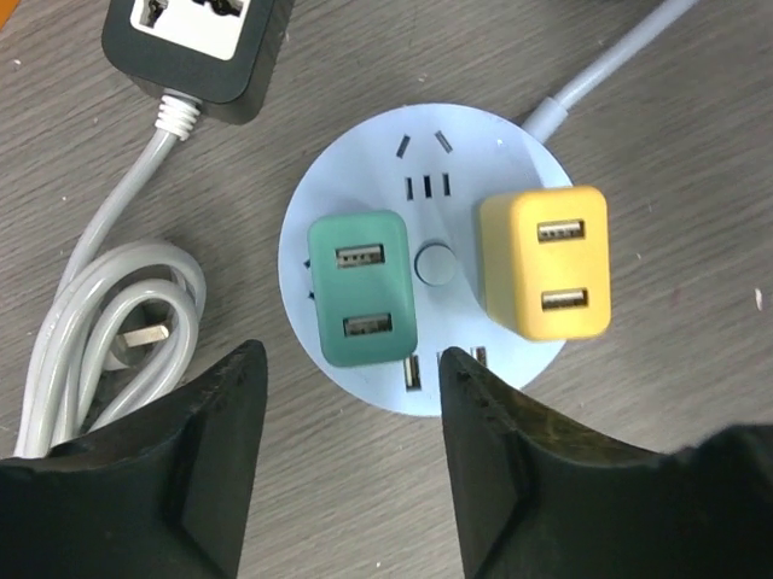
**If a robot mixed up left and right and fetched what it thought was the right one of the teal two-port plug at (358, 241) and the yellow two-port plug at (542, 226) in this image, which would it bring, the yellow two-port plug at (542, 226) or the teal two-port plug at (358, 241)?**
The teal two-port plug

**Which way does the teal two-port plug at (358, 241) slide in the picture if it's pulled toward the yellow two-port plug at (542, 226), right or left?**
Right

